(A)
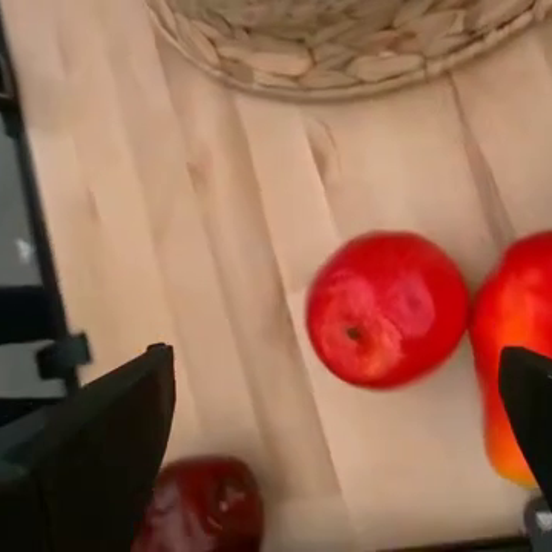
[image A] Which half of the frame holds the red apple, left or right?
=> right
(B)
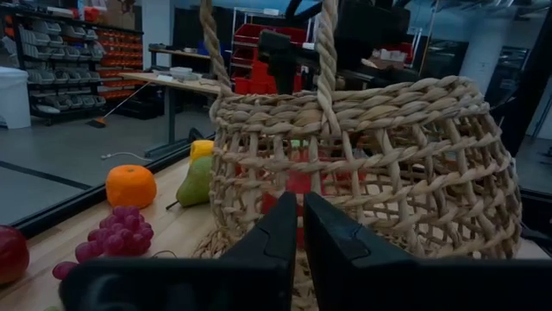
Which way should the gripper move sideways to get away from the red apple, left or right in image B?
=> right
